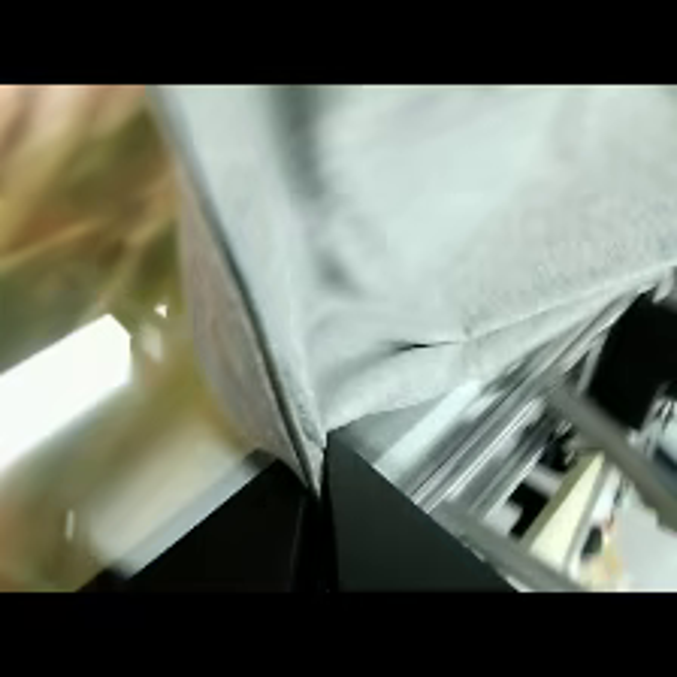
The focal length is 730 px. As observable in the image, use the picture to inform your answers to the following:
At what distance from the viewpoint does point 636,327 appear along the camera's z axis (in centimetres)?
77.2

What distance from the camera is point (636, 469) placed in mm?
624

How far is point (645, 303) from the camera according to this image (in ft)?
2.576

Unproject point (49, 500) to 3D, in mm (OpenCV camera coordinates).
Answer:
(-98, 56, 269)

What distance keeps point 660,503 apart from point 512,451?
0.176 meters

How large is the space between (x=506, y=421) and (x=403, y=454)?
17.3 cm

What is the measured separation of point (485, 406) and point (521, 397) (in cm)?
6.8

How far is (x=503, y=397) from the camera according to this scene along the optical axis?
65.3 centimetres

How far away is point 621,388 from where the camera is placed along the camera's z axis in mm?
788

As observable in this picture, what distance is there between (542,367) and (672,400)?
18.9cm

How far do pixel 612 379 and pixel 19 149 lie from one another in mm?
722

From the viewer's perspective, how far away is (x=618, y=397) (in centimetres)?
79.3

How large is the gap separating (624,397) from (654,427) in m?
0.055

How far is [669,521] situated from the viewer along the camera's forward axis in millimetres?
591

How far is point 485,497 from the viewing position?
0.741m

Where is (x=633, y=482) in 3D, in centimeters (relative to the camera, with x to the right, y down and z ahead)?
(27.3, 11.3, 62.2)

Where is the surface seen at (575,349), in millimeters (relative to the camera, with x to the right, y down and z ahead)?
(260, -1, 726)

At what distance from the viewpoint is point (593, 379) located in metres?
0.807
